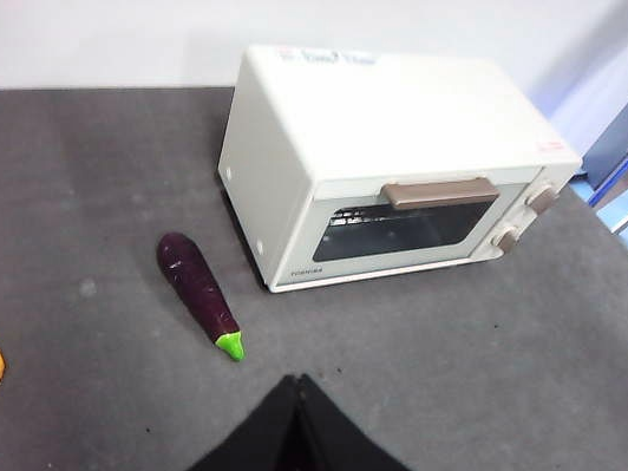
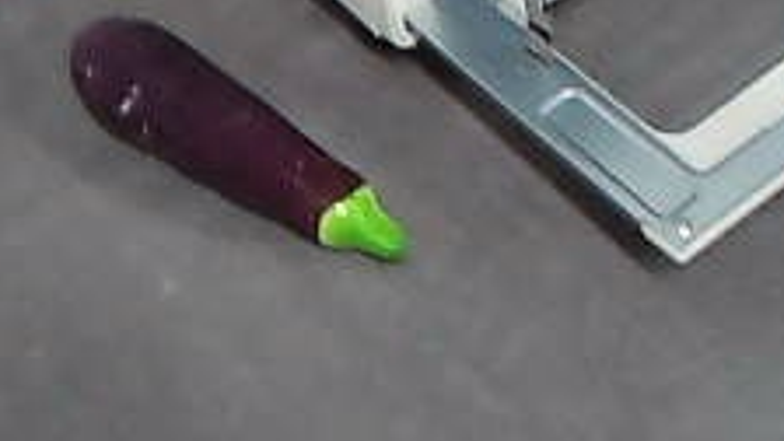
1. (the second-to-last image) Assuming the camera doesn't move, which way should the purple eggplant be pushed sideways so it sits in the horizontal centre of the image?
right
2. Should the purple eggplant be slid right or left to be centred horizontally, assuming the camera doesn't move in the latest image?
right
